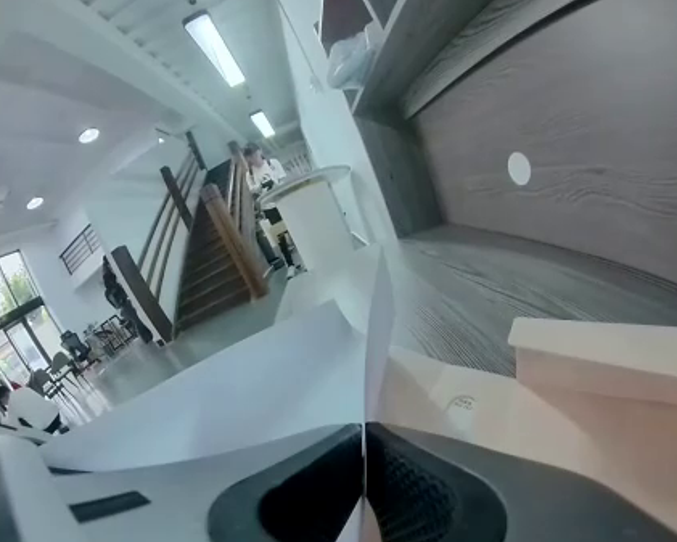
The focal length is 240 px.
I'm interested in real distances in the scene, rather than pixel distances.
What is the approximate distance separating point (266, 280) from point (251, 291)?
27.0 centimetres

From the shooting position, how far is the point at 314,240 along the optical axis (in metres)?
1.270

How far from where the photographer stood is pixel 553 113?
200mm

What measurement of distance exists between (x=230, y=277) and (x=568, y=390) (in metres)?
3.300

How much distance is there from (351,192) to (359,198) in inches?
7.81

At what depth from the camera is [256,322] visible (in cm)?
211.7

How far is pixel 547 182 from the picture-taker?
0.834 feet

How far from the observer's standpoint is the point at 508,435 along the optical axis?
0.326 feet

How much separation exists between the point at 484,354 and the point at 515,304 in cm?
7.8

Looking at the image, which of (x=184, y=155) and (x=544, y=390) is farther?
(x=184, y=155)

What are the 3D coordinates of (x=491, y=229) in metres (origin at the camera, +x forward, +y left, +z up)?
(0.421, -0.297, 0.090)

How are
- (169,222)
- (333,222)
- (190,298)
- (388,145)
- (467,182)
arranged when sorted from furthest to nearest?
(169,222), (190,298), (333,222), (388,145), (467,182)

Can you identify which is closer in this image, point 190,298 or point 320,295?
point 320,295

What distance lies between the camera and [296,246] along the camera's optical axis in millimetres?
1351

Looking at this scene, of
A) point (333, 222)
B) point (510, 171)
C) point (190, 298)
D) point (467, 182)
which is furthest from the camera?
point (190, 298)

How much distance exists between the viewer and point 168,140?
4.148m

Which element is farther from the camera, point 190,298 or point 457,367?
point 190,298

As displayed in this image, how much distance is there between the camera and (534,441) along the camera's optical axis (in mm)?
88

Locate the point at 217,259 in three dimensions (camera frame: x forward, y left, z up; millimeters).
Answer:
(3322, 1723, 189)

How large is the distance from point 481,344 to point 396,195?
0.497 meters

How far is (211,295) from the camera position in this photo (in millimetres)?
2986

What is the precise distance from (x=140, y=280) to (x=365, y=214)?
2.753 metres

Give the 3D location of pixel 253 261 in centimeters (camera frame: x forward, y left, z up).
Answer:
(264.3, 94.5, 11.8)
